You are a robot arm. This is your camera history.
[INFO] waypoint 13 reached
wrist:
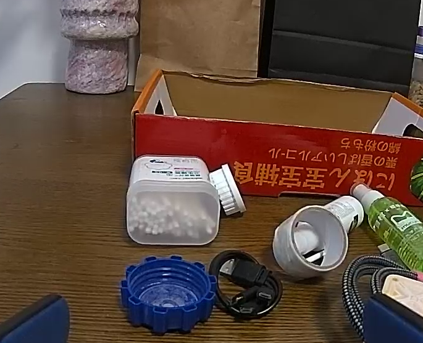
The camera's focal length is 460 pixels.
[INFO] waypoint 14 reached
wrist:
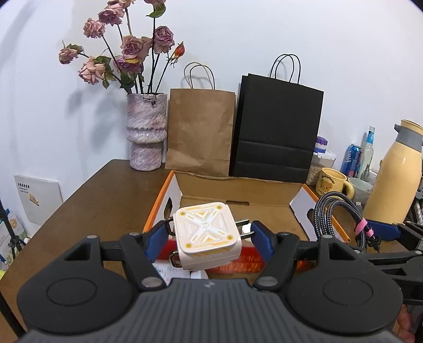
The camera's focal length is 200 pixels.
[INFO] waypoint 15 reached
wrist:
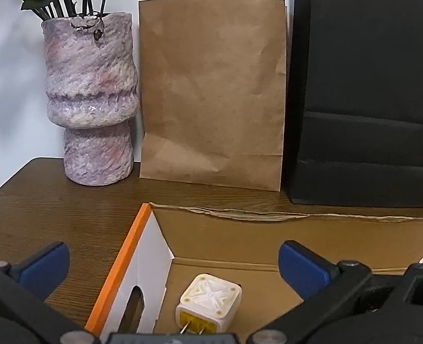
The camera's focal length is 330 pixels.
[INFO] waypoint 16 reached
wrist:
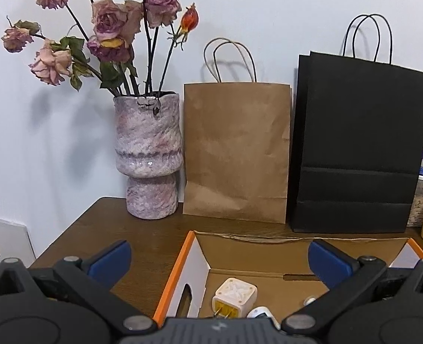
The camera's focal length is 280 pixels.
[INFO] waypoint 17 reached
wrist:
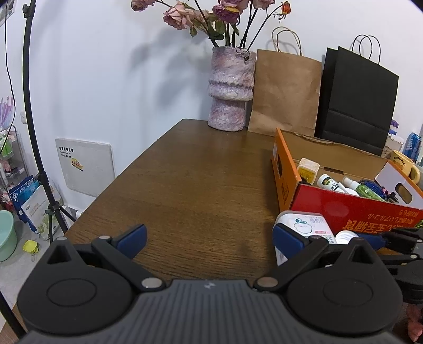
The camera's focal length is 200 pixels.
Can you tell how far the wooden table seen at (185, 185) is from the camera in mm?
about 306 millimeters
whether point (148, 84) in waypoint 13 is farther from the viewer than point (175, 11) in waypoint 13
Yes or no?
no
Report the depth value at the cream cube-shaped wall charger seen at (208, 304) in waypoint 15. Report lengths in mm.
about 239 millimeters
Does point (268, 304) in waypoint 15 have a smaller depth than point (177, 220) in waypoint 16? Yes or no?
yes
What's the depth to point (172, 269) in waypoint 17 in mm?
about 177 millimeters
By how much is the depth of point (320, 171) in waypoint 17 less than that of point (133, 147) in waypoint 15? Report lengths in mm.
118 millimeters
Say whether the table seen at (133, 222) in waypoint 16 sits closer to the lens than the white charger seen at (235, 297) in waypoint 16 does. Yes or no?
no
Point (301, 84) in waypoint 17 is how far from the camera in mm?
about 491 millimeters
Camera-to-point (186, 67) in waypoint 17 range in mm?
about 588 millimeters
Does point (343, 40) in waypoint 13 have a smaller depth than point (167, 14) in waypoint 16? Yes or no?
no
